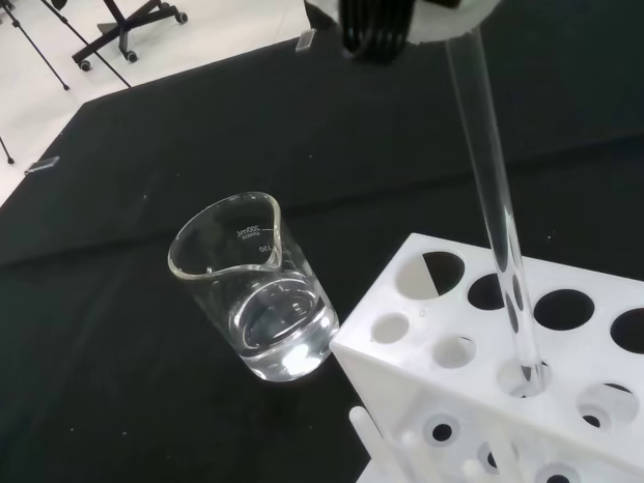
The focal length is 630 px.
farther of point (255,467) and the white test tube rack located at (560,352): point (255,467)
